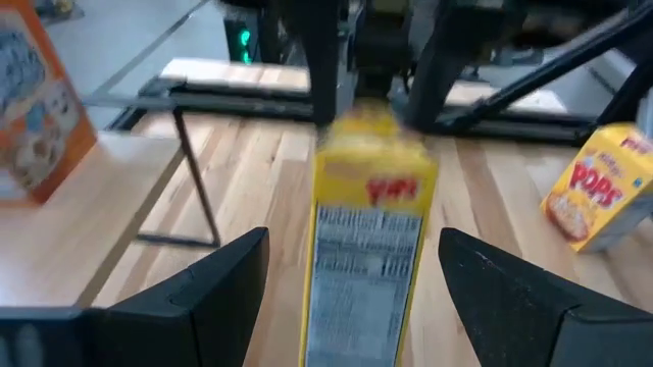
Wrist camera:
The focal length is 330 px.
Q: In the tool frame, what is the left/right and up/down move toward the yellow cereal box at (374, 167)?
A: 0.2 inches right, 0.9 inches up
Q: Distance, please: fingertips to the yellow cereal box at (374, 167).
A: 1.0 inches
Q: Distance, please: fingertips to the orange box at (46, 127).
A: 8.6 inches
